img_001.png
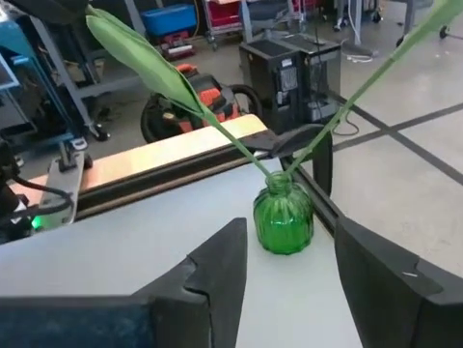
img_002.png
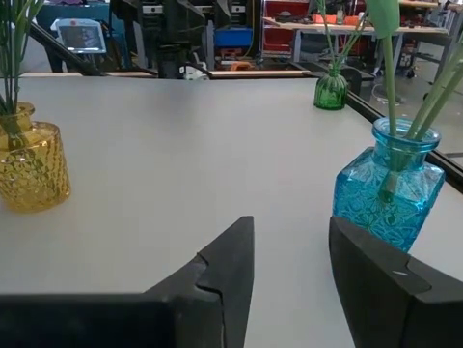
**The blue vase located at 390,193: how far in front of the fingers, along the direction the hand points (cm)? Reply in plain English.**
In the pointing direction, the distance still to close between the jaws and the blue vase located at 390,193 is 9.9 centimetres.

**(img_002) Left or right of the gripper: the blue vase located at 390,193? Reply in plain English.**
With respect to the fingers, the blue vase located at 390,193 is located on the right.

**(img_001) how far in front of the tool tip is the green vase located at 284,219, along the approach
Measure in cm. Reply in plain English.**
The remaining forward travel before the fingers are even with the green vase located at 284,219 is 18.5 centimetres.

